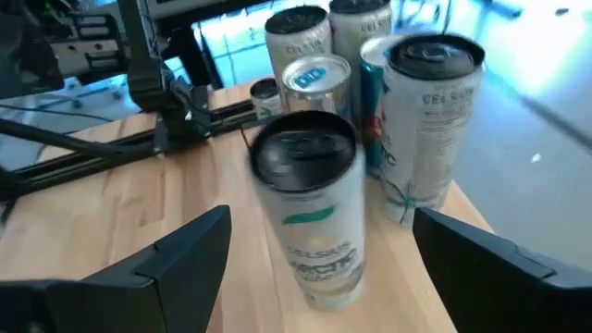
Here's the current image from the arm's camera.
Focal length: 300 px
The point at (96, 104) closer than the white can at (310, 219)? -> no
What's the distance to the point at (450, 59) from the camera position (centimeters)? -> 17.1 cm
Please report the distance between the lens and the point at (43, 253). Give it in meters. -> 0.508 m
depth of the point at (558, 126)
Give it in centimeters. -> 160.0 cm
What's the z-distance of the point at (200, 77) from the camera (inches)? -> 39.7 in
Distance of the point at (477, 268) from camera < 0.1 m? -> yes
